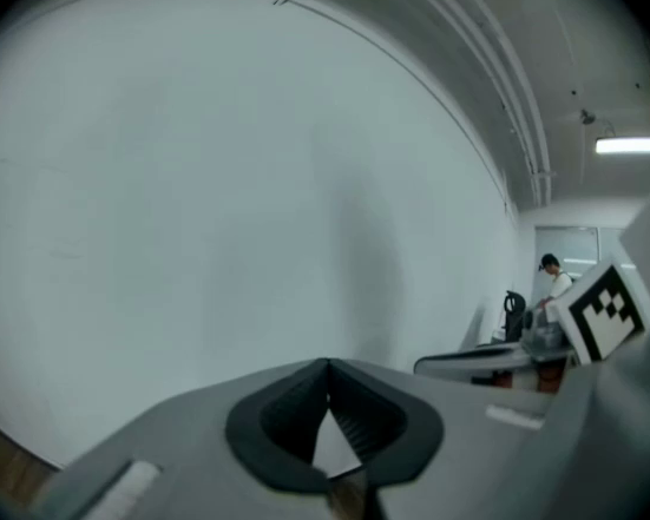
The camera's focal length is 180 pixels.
The surface at [238, 341] sits 34.7cm from the camera.
Along the camera's viewing axis, the surface at [439, 235] is 70.2cm out.
In the real scene, the surface at [284, 169] and the surface at [182, 356] are separated by 47.7cm, point to point.
From the lens, the surface at [329, 238] is about 44.6cm away.
The distance from the camera to the surface at [182, 356] is 28.7cm.
The surface at [189, 231] has a depth from the camera of 29.7cm.
The distance from the camera to the surface at [284, 169] is 38.5cm.
